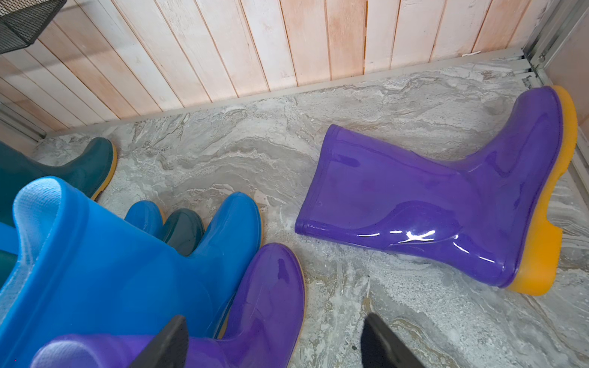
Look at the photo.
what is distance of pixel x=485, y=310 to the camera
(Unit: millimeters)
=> 307 millimeters
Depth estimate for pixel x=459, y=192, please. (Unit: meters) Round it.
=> 0.31 meters
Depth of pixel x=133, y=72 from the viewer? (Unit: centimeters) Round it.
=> 52 centimeters
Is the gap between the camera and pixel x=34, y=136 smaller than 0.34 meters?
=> no
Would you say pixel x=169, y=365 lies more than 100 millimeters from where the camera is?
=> no
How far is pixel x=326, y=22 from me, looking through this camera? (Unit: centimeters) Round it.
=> 44 centimeters
